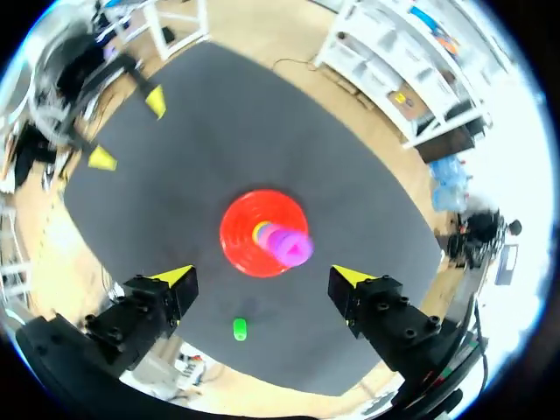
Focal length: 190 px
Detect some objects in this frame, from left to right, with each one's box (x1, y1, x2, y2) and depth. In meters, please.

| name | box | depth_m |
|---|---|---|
| red plate | [220, 190, 308, 277] | 0.340 |
| cardboard box | [320, 66, 340, 83] | 1.153 |
| white shelf | [325, 55, 416, 140] | 1.101 |
| white storage bin | [327, 41, 366, 73] | 0.968 |
| cardboard box | [337, 77, 358, 95] | 1.153 |
| cardboard box | [356, 93, 374, 110] | 1.164 |
| white storage bin | [360, 66, 394, 97] | 1.002 |
| white storage bin | [364, 54, 403, 93] | 0.893 |
| cardboard box | [388, 82, 429, 121] | 0.965 |

